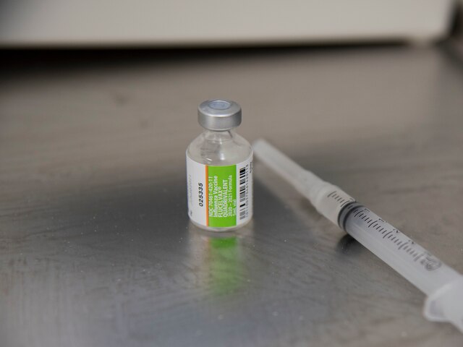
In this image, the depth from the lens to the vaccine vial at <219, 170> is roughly 32.9 centimeters.
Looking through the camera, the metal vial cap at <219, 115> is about 32.3 centimeters away.
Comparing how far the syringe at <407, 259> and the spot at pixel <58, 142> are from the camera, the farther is the spot at pixel <58, 142>.
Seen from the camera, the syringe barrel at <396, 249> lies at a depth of 32.9 centimeters.
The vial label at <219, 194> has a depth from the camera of 33.4 centimeters.
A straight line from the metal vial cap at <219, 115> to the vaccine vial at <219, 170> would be 1.8 centimeters long.
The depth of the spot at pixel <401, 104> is 44.4 centimeters.
